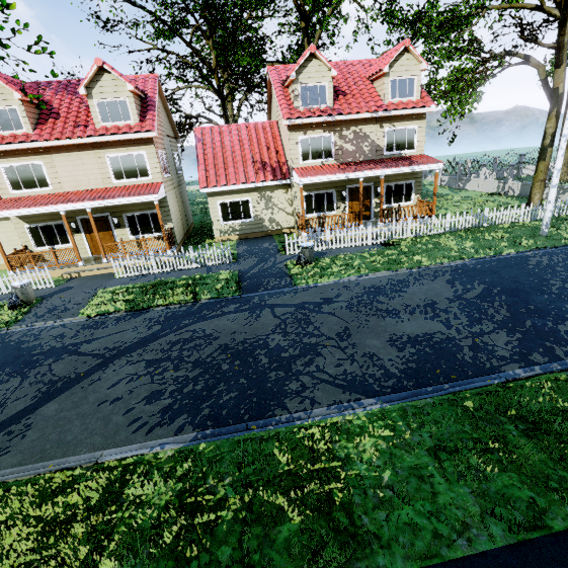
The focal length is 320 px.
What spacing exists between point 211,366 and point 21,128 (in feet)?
53.8

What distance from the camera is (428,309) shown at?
33.1ft

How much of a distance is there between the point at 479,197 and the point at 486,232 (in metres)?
11.1

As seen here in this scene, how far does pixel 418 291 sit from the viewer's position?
11.4 m

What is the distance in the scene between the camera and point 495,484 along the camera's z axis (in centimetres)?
471

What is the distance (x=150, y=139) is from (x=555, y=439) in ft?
63.2

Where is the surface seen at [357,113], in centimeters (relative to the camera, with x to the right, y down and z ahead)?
(401, -914, 1758)

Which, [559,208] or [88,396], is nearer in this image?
[88,396]

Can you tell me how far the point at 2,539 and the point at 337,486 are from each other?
508cm

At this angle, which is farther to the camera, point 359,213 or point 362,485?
point 359,213

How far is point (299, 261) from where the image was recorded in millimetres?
14542

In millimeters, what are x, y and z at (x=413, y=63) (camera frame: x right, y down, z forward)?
(6979, -11815, 17514)

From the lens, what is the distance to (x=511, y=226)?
17330 mm

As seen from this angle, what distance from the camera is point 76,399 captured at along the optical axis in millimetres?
7814

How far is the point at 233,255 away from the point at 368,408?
12.5m

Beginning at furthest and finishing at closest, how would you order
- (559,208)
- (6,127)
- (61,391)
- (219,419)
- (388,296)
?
(559,208), (6,127), (388,296), (61,391), (219,419)

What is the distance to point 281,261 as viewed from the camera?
622 inches

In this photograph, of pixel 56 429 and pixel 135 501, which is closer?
pixel 135 501

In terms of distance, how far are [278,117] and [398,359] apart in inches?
694

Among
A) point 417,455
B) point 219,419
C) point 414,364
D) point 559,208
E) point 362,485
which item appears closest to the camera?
point 362,485

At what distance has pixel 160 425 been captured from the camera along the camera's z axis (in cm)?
673

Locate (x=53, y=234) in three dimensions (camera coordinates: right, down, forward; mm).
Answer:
(-12541, -2689, 18060)

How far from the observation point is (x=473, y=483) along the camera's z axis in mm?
4759
